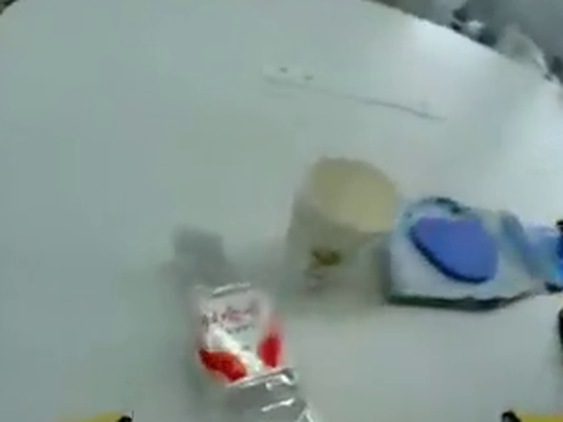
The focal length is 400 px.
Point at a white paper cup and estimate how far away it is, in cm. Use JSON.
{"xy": [346, 201], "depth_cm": 25.0}
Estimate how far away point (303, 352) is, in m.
0.265
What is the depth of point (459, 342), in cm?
31.2
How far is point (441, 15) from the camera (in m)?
2.521
